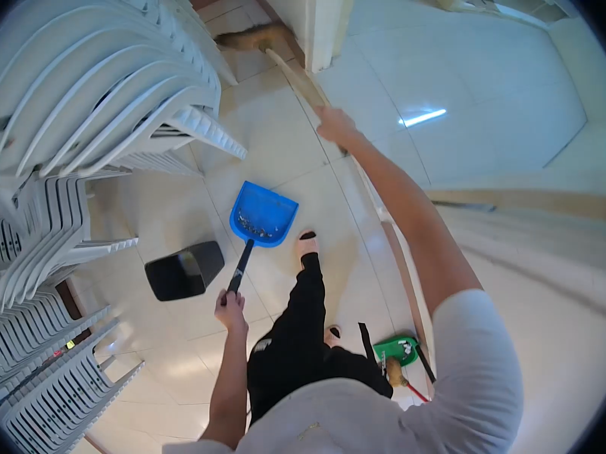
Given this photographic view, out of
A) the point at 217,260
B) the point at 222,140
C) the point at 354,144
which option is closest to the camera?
the point at 354,144

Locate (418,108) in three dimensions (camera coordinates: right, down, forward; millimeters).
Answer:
(580, -586, 940)

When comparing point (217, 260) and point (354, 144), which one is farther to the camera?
point (217, 260)

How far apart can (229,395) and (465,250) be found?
56.8 centimetres

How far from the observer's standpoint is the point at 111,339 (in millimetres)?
1186

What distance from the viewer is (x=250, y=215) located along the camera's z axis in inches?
41.94

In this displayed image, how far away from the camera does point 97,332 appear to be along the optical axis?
969 mm

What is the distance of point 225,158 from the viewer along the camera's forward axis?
1077 mm

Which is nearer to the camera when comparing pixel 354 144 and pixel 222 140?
pixel 354 144

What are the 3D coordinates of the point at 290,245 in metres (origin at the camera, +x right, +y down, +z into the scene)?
(-0.060, 0.090, 1.152)

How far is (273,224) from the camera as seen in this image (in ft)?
3.557

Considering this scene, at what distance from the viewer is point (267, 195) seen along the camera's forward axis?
102.8 cm

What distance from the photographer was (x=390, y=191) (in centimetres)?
33.9

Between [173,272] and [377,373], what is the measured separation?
0.852 m

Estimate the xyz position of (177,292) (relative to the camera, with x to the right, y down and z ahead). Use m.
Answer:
(-0.538, 0.287, 0.871)

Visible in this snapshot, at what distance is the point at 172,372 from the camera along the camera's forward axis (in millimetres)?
1209

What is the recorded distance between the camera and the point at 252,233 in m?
1.086

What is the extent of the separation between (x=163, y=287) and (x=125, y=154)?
1.972 ft

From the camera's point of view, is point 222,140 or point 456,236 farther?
point 222,140

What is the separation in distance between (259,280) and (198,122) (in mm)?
839

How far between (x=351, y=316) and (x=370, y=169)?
3.261 ft

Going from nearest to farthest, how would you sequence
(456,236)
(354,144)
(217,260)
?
1. (354,144)
2. (456,236)
3. (217,260)

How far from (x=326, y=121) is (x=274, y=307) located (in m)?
0.966
